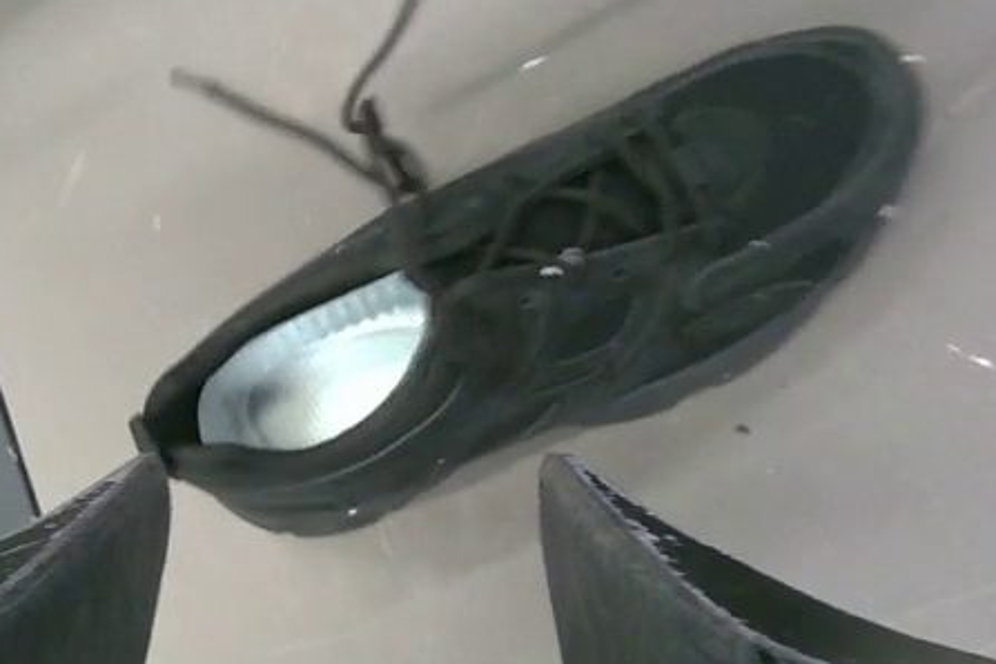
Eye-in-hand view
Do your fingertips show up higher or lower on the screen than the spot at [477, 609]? higher
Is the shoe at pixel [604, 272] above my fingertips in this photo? yes
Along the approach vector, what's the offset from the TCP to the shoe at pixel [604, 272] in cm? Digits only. 10.2
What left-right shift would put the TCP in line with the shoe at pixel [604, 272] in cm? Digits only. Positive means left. -7.1
